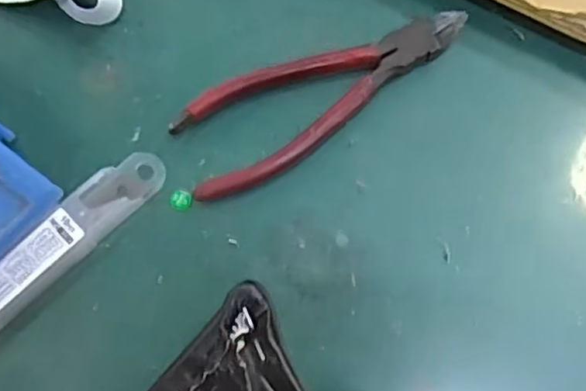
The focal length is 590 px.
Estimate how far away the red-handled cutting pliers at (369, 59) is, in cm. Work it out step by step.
Edge pixels: (175, 134), (465, 11)
Physical size parallel to the image plane ≈ 15.7 cm
Size in the image = √((465 - 175)² + (134 - 11)²) = 315 px
Depth = focal length · physical size / size in the image = 590 · 15.7 / 315 = 29.4 cm
